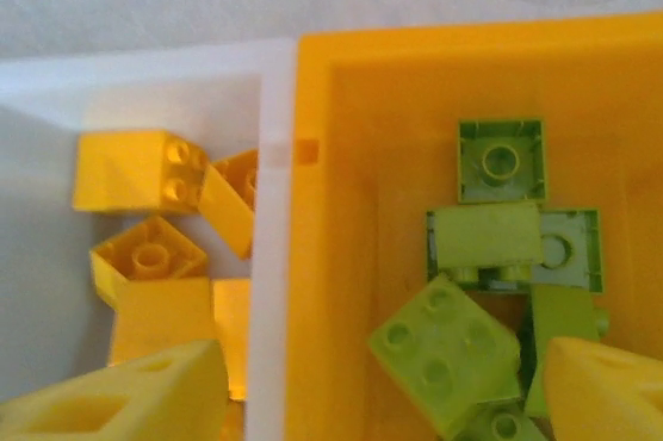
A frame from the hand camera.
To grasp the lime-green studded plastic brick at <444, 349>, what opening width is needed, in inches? roughly 1.4 in
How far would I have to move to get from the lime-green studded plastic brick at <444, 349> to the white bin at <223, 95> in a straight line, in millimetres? roughly 105 mm
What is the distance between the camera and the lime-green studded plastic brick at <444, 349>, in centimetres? roughly 14.0 cm
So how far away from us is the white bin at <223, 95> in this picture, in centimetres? roughly 15.0 cm
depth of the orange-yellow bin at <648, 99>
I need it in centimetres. roughly 13.6 cm
